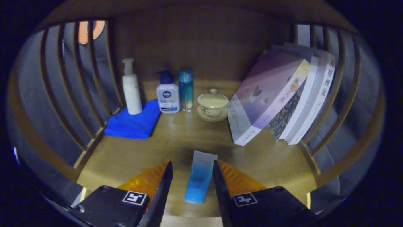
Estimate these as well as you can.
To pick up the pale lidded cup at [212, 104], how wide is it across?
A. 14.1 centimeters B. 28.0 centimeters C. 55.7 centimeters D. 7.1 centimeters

D

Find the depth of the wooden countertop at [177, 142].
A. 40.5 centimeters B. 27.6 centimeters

B

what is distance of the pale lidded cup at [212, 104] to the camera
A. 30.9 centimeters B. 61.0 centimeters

A

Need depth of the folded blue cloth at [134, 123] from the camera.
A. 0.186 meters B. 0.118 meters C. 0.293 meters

C

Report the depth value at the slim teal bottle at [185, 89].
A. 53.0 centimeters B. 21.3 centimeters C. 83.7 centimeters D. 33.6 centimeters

D

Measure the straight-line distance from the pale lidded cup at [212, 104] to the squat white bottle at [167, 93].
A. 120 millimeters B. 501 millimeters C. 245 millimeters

A

